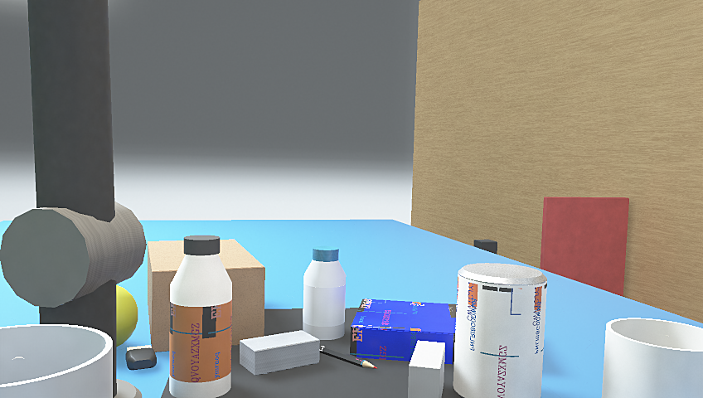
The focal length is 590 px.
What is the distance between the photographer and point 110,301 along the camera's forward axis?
0.391 meters

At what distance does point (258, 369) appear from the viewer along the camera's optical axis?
0.539m

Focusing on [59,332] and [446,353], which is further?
[446,353]

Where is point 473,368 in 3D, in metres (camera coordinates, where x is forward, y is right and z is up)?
(0.482, 0.101, -0.140)

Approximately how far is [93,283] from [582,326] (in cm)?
58.9

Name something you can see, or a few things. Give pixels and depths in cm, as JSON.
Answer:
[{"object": "bottle", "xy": [201, 322], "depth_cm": 47.8}, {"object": "block", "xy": [427, 371], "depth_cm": 46.5}, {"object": "pencil", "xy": [346, 357], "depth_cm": 57.8}]

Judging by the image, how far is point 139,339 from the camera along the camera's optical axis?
63.3 cm

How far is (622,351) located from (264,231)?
1169 millimetres

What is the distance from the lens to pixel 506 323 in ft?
1.537

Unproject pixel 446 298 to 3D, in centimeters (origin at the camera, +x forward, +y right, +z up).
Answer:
(85.2, 13.8, -14.5)

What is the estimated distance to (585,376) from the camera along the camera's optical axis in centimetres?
56.2

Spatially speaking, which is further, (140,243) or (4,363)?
(140,243)

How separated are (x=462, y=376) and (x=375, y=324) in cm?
13.1

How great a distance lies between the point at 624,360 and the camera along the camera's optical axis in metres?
0.422

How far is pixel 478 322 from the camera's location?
0.477m

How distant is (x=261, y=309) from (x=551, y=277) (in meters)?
0.604

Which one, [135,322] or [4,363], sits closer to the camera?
[4,363]

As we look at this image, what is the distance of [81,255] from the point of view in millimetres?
355
